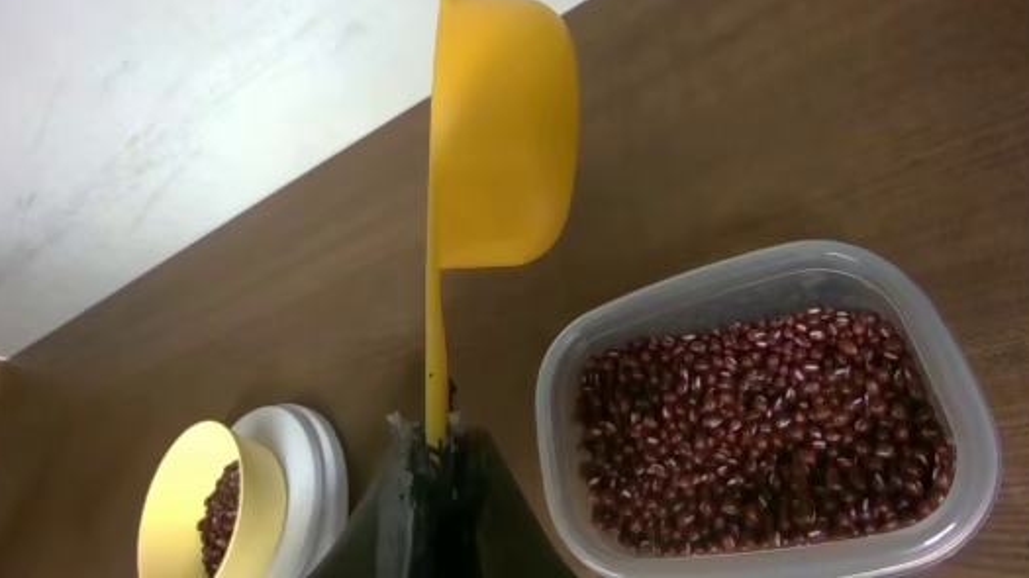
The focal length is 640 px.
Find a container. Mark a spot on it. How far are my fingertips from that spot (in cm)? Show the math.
Where the fingertips would meet: pixel (453, 457), depth ≈ 9.5 cm
Container: pixel (777, 281), depth ≈ 26.2 cm
Forward = object depth − fingertip depth = 26.2 − 9.5 = 16.7 cm
Right of the fingertips ≈ 13.3 cm
Down from the fingertips ≈ -1.1 cm
Distance = √(forward² + right² + down²) = √(16.7² + 13.3² + (-1.1)²) = 21.4 cm
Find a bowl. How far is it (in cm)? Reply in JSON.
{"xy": [206, 449], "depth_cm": 46.6}
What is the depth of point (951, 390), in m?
0.204
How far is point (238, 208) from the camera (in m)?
0.731
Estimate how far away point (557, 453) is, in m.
0.287
